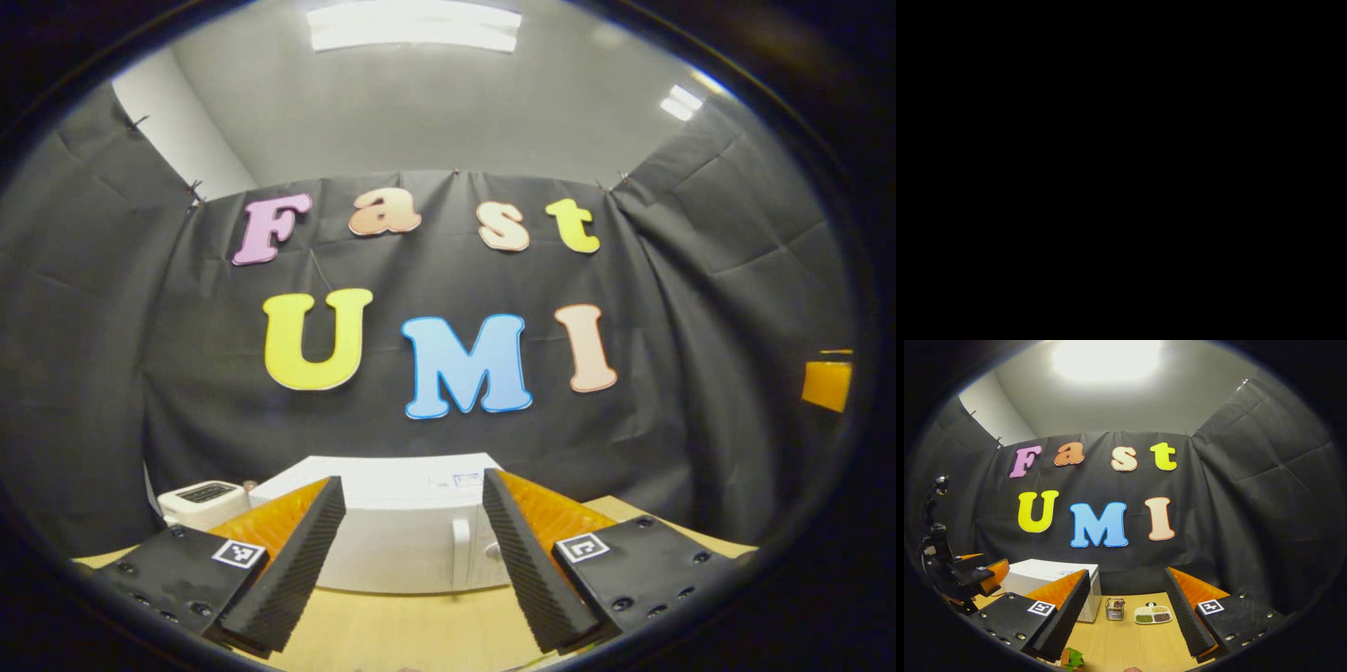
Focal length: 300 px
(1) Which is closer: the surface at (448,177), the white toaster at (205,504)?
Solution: the white toaster at (205,504)
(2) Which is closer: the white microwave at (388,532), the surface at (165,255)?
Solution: the white microwave at (388,532)
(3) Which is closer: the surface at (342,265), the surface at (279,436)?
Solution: the surface at (279,436)
